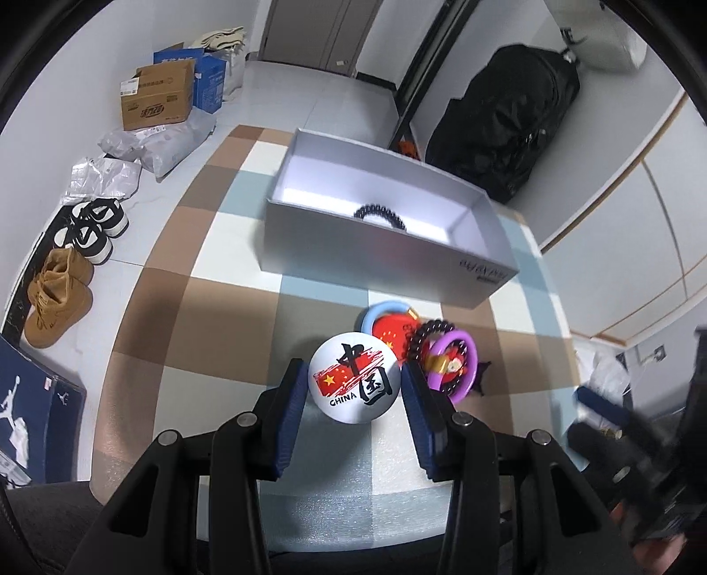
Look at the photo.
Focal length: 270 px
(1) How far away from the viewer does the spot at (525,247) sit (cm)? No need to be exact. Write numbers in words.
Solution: Thirty-two centimetres.
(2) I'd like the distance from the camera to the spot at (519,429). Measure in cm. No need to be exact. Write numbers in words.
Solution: Eighteen centimetres.
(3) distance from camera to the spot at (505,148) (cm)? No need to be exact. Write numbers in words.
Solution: Forty centimetres.
